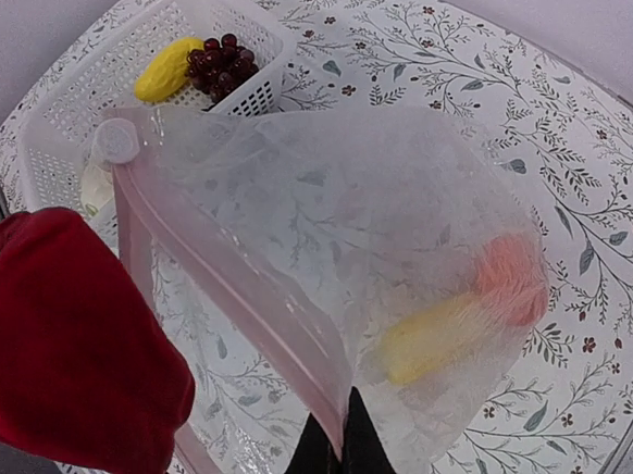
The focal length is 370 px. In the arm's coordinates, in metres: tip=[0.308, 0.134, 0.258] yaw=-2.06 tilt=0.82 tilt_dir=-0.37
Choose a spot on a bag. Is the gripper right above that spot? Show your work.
Bag: pixel (335, 251)
Where the gripper would land: (370, 364)
Offset right in the image ≈ -0.030 m
Offset up in the image ≈ 0.111 m
Image right, in the arm's axes = (cos(yaw), sin(yaw)) = (cos(-2.06), sin(-2.06)) = (-0.470, -0.883)
Image up, in the arm's axes = (-sin(yaw), cos(yaw)) = (0.883, -0.470)
Move = offset right * image right + offset up * image up = -0.030 * (-0.470, -0.883) + 0.111 * (0.883, -0.470) = (0.112, -0.026) m
New position = tip + move = (0.308, 0.134) + (0.112, -0.026) = (0.420, 0.108) m
Length of the move = sqrt(0.112^2 + (-0.026)^2) = 0.115 m
Lined up (within 0.02 m)? 0.115 >= 0.02, so no
